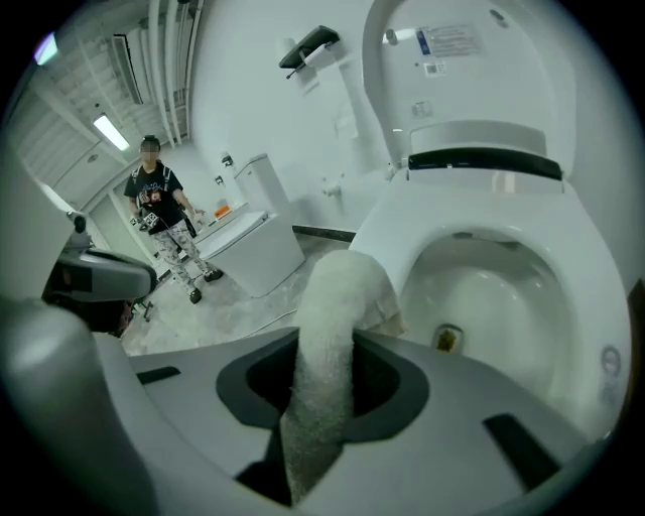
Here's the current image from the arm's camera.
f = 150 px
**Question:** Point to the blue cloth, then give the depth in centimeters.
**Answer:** I don't see any blue cloth in this image.

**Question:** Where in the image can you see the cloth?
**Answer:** column 334, row 303

